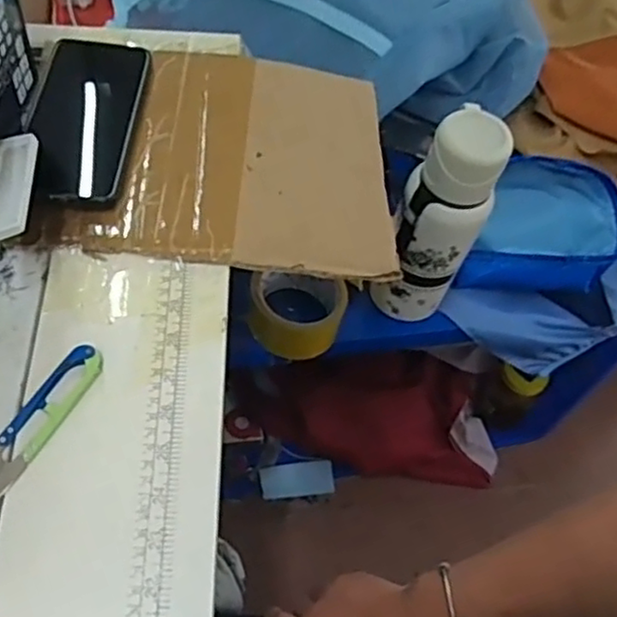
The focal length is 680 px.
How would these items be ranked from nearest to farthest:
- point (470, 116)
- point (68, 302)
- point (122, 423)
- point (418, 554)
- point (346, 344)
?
1. point (122, 423)
2. point (68, 302)
3. point (470, 116)
4. point (346, 344)
5. point (418, 554)

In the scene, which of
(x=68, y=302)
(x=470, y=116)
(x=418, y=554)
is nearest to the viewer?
(x=68, y=302)

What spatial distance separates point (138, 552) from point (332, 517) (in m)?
0.798

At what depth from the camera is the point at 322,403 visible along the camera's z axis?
3.572ft

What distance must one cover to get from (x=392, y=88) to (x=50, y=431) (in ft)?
1.738

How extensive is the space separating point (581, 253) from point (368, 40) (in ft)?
1.051

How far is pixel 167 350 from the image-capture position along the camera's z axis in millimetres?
428

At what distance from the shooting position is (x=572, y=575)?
39.1cm

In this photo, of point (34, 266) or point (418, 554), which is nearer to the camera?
point (34, 266)

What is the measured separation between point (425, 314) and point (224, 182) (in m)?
0.304

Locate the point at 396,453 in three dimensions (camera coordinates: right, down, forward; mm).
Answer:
(141, 242, 1115)

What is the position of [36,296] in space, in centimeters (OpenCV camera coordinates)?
(-18.1, -0.7, 44.1)

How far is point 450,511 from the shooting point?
1131mm

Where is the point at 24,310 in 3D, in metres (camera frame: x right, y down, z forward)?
(-0.187, 0.003, 0.433)

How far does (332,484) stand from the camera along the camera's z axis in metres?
1.124

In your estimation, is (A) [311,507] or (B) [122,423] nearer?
(B) [122,423]

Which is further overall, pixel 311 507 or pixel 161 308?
pixel 311 507

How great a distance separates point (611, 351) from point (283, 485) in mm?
552

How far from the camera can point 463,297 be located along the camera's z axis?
2.444 ft

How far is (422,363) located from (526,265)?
0.402m

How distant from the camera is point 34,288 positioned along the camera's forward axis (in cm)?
44.4

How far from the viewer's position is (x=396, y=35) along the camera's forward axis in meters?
0.756

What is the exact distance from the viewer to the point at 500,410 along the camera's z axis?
116.3 centimetres
